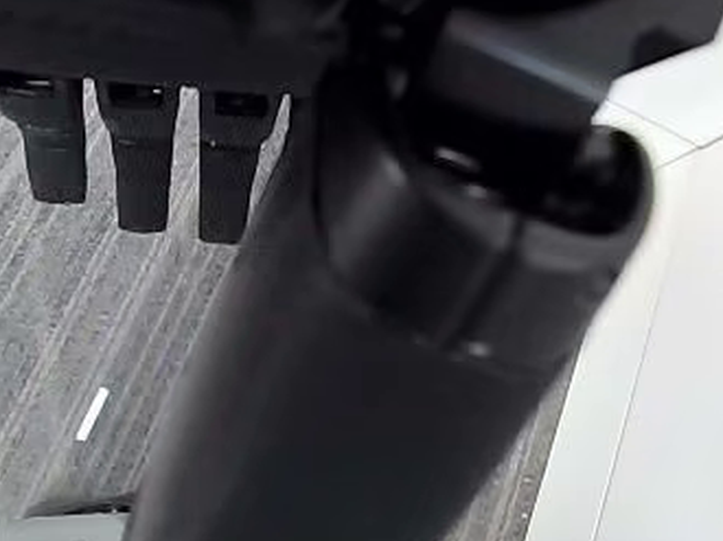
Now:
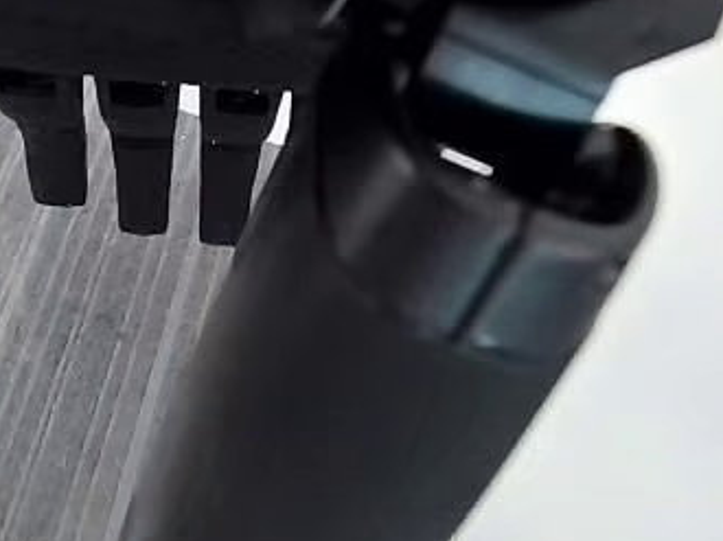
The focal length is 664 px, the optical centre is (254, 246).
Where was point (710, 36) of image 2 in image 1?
on the gripper
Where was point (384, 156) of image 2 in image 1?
on the gripper
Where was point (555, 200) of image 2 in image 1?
on the gripper
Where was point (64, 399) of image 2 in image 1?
hidden
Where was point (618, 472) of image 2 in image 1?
out of view
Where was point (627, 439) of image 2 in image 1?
out of view
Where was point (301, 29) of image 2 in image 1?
on the gripper
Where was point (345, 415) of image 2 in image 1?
on the gripper
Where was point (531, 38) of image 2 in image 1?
on the gripper
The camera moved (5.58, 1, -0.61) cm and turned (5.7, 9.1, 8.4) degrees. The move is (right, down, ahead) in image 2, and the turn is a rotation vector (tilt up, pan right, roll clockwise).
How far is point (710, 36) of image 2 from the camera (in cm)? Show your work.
In image 1: it moves with the camera, so can't triangulate
Depth by eye ~ 6.0 cm
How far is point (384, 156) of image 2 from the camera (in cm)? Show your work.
In image 1: it moves with the camera, so can't triangulate
Depth by eye ~ 5.2 cm
